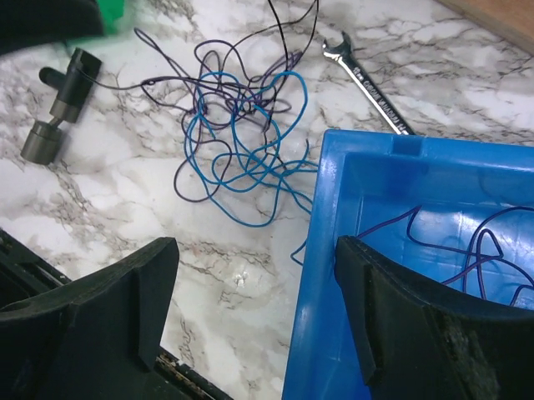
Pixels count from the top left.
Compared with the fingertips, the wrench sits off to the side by 7 centimeters to the right.
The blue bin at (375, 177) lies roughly 7 centimeters from the fingertips.
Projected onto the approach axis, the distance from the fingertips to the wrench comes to 18 centimeters.
